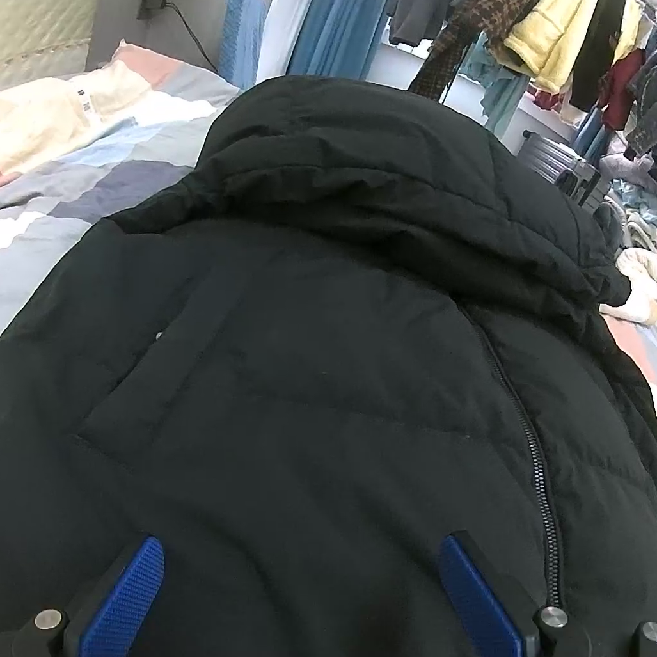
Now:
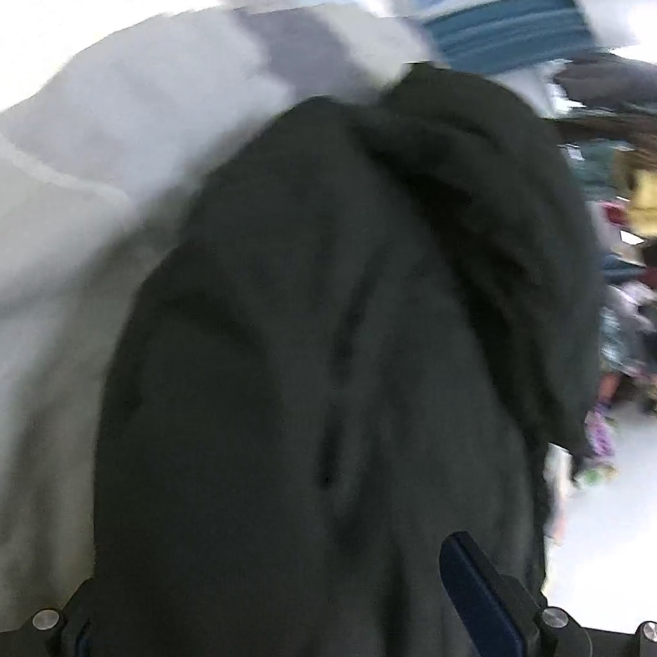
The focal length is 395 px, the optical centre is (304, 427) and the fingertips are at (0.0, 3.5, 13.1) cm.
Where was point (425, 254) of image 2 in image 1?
[282, 246]
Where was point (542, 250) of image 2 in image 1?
[360, 158]
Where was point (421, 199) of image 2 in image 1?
[260, 213]
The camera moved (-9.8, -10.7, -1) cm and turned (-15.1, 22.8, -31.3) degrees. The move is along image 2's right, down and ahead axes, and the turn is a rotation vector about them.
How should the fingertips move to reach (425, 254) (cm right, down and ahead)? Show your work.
Same point in image 1: (282, 246)
Lens distortion: large, but it has little effect on this depth
Corrected for the turn = (282, 246) rotated by (15.1, -22.8, 31.3) degrees = (261, 60)
Parallax in y = 60 − 254 = -194 px
Pixels from centre = 60 − 427 = -367 px
Depth = (focal length × move down − pixels from centre × move ahead) / parallax = (395 × (-10.7) − (-367) × (-1)) / (-194) = (-4226.5 − 367) / (-194) = -4593.5 / (-194) = 23.7 cm
Right of the camera ≈ 8.1 cm
Down from the camera ≈ -11.6 cm
From the fingertips = (right, down, depth) − fingertips = (8.1, -11.6, 23.7) − (0.0, 3.5, 13.1) = (8.1, -15.1, 10.6) cm
Would closing now pinch that exact spot? no
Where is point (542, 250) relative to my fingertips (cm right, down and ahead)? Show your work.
Same point in image 1: (360, 158)
Lens distortion: large, but it has little effect on this depth
Corrected for the turn = (360, 158) rotated by (15.1, -22.8, 31.3) degrees = (391, 40)
Parallax in y = 40 − 250 = -210 px
Pixels from centre = 40 − 427 = -387 px
Depth = (focal length × move down − pixels from centre × move ahead) / parallax = (395 × (-10.7) − (-387) × (-1)) / (-210) = (-4226.5 − 387) / (-210) = -4613.5 / (-210) = 22.0 cm
Right of the camera ≈ 16.8 cm
Down from the camera ≈ -12.5 cm
From the fingertips = (right, down, depth) − fingertips = (16.8, -12.5, 22.0) − (0.0, 3.5, 13.1) = (16.8, -16.0, 8.9) cm
Would closing now pinch that exact spot? no
